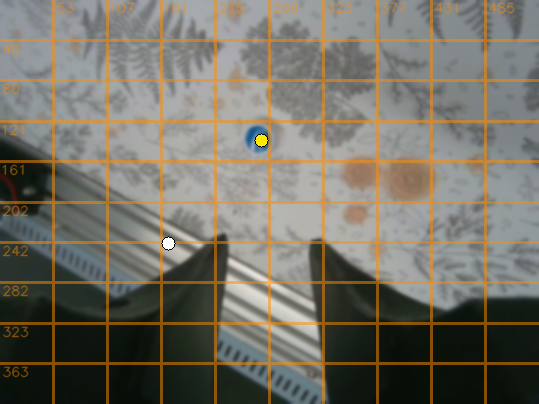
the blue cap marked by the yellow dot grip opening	26 millimetres
